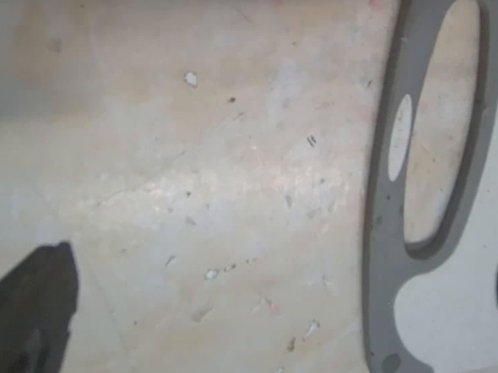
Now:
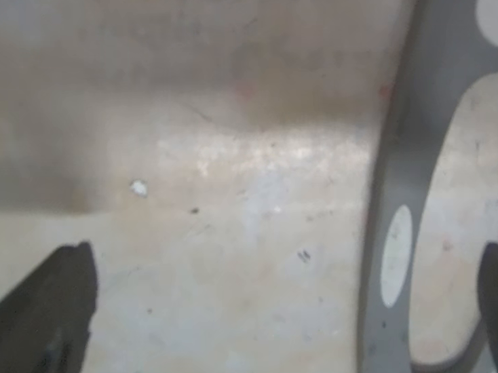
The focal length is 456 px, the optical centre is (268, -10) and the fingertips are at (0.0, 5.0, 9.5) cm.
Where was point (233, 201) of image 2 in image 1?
[262, 91]
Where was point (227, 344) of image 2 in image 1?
[248, 225]
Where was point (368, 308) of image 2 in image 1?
[377, 182]
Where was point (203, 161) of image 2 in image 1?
[242, 56]
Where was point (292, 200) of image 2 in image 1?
[305, 90]
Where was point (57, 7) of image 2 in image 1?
out of view
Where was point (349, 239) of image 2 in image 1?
[344, 125]
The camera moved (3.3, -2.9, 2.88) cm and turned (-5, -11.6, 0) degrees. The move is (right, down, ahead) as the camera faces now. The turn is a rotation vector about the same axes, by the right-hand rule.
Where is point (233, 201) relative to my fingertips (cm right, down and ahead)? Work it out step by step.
In image 1: (262, 91)
Lens distortion: small
Corrected for the turn = (262, 91) rotated by (5, 11.6, 0) degrees = (355, 51)
Parallax in y = 51 - 201 = -150 px
Pixels from centre = 51 - (-10) = 61 px
Depth = (focal length · move down - pixels from centre · move ahead) / parallax = (456 · (-2.9) - 61 · 2.88) / (-150) = (-1322.4 - 175.68) / (-150) = -1498.08 / (-150) = 10.0 cm
Right of the camera ≈ -0.8 cm
Down from the camera ≈ 4.3 cm
Offset = (right, down, depth) - fingertips = (-0.8, 4.3, 10.0) - (0.0, 5.0, 9.5) = (-0.8, -0.7, 0.5) cm
If I closed now, would that point be between the fingertips? maybe
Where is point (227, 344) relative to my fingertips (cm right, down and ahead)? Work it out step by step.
In image 1: (248, 225)
Lens distortion: small
Corrected for the turn = (248, 225) rotated by (5, 11.6, 0) degrees = (340, 179)
Parallax in y = 179 - 344 = -165 px
Pixels from centre = 179 - (-10) = 189 px
Depth = (focal length · move down - pixels from centre · move ahead) / parallax = (456 · (-2.9) - 189 · 2.88) / (-165) = (-1322.4 - 544.32) / (-165) = -1866.72 / (-165) = 11.3 cm
Right of the camera ≈ -1.0 cm
Down from the camera ≈ 8.2 cm
Offset = (right, down, depth) - fingertips = (-1.0, 8.2, 11.3) - (0.0, 5.0, 9.5) = (-1.0, 3.2, 1.8) cm
If I closed now, would that point be between the fingertips? no
